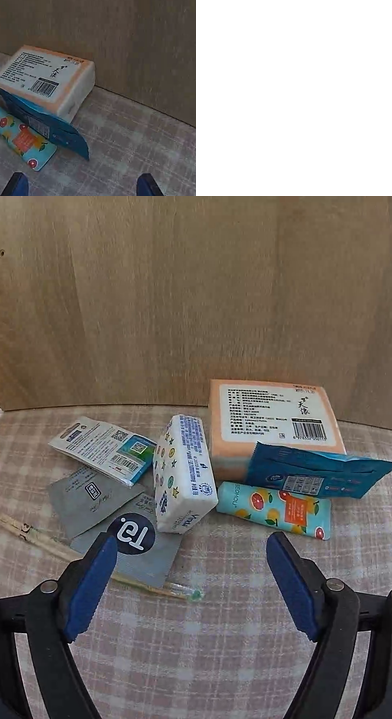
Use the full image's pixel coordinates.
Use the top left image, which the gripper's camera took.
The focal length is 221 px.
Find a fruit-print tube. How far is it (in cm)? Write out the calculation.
Position in the image: (22, 140)
Edges: (10, 147), (26, 125)
Size in the image = sqrt((26 - 10)**2 + (147 - 125)**2) = 27 px
Actual size ~ 3.2 cm
Distance from the camera = focal length * actual size / size in the image = 221 * 3.2 / 27 = 26.2 cm
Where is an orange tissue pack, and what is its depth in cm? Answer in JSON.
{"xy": [45, 77], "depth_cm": 24.6}
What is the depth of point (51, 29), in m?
0.26
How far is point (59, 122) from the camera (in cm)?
20.9
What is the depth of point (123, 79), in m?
0.25
